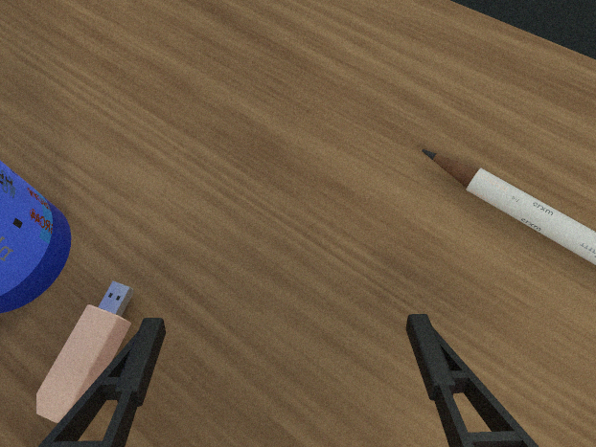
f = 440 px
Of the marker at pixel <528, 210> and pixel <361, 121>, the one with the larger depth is pixel <361, 121>.
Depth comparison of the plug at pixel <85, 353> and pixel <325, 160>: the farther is pixel <325, 160>.
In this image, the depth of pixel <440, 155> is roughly 198 millimetres.
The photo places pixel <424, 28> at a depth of 242 millimetres.
